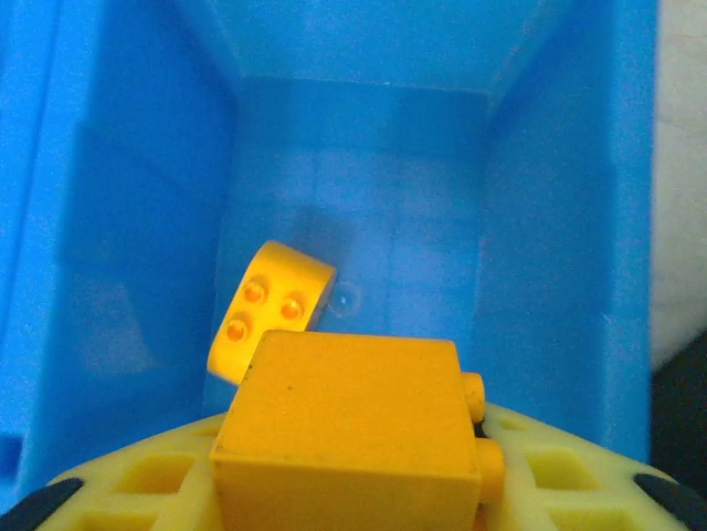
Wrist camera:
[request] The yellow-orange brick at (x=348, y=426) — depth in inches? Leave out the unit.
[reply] 2.5
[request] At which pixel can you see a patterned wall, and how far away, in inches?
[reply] Not found
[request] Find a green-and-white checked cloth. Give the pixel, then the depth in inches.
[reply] Can't see any green-and-white checked cloth
